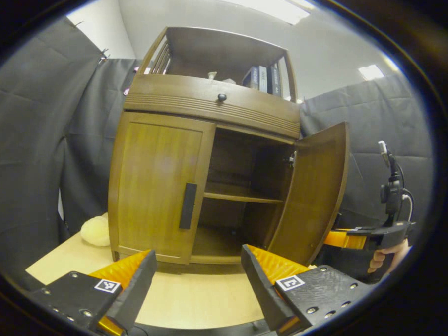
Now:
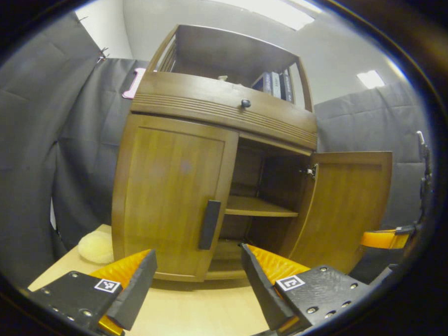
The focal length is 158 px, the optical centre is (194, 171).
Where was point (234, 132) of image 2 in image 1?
[212, 123]
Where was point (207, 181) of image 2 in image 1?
[187, 167]
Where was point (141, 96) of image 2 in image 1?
[131, 96]
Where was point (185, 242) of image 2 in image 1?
[169, 224]
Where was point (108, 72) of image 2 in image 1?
[110, 72]
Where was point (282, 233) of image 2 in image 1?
[268, 220]
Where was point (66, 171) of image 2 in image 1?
[72, 164]
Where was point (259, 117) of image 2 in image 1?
[237, 109]
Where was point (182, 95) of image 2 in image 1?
[166, 93]
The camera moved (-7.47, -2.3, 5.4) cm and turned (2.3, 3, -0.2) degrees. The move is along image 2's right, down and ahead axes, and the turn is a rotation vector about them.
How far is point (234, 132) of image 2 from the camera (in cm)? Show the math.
Match in image 1: (212, 123)
Lens distortion: too large to triangulate
Depth ≈ 38.7 cm
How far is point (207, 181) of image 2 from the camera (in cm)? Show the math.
Match in image 1: (187, 167)
Lens distortion: small
Corrected for the turn = (187, 167) rotated by (-2.3, -3, 0.2) degrees = (179, 173)
Parallax in x = 179 - 207 = -28 px
Pixels from centre = 179 - 194 = -15 px
Depth = (focal length × move right - pixels from centre × move ahead) / parallax = (158 × (-7.47) - (-15) × 5.4) / (-28) = (-1180.26 - (-81)) / (-28) = -1099.26 / (-28) = 39.3 cm
